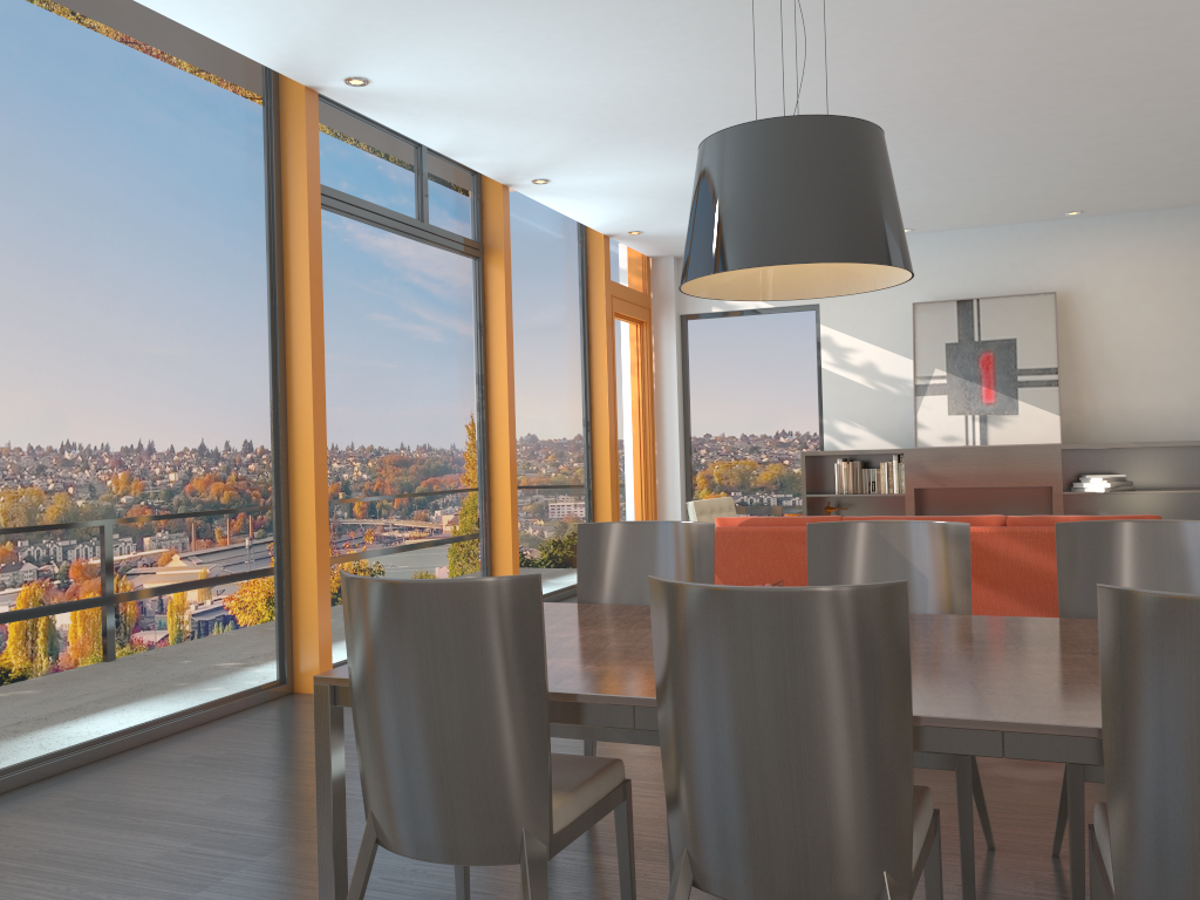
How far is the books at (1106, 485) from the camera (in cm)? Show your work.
Edges: (1071, 487), (1133, 485)
Actual span: about 51.2 cm
Span in the image = sqrt((1133 - 1071)^2 + (487 - 485)^2) = 62 px
Focal length: about 1040 px
Distance = focal length * actual span / span in the image = 1040 * 51.2 / 62 = 858.8 cm
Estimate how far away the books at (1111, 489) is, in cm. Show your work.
Edges: (1066, 490), (1134, 489)
Actual span: about 56.4 cm
Span in the image = sqrt((1134 - 1066)^2 + (490 - 489)^2) = 68 px
Distance = focal length * actual span / span in the image = 1040 * 56.4 / 68 = 862.6 cm
